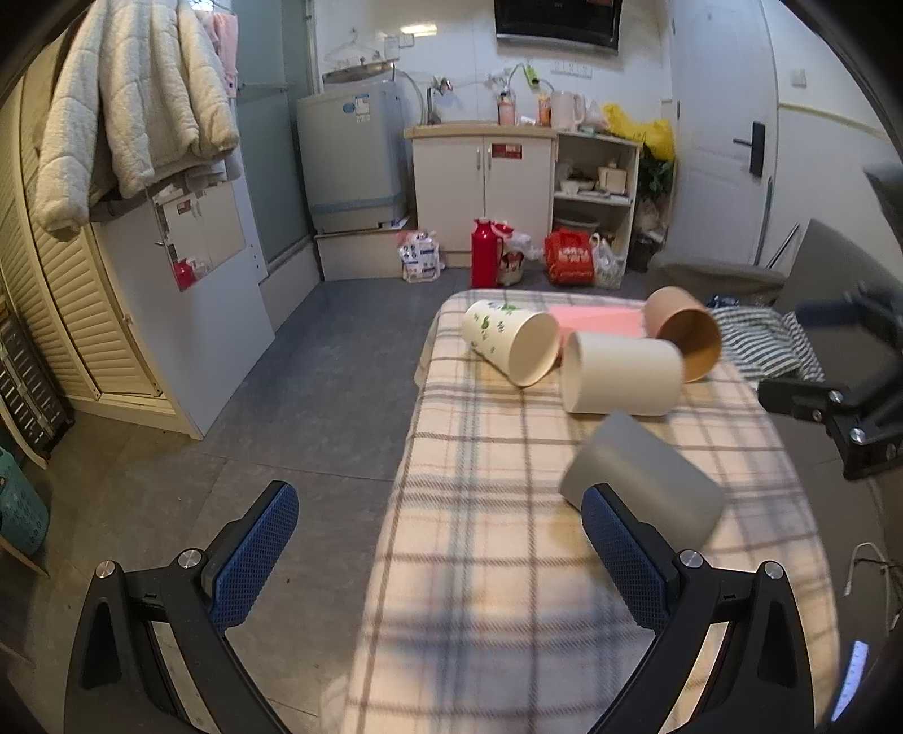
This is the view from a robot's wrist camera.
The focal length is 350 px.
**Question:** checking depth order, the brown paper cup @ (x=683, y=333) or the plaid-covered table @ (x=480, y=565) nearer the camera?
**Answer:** The plaid-covered table

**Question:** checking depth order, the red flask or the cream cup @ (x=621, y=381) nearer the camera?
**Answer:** The cream cup

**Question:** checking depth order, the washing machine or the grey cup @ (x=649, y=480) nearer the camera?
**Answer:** The grey cup

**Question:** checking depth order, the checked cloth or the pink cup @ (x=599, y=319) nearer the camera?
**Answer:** The checked cloth

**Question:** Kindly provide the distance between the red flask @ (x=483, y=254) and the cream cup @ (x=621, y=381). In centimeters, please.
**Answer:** Approx. 134.8 centimeters

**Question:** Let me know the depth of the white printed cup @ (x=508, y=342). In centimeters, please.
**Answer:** Approx. 29.0 centimeters

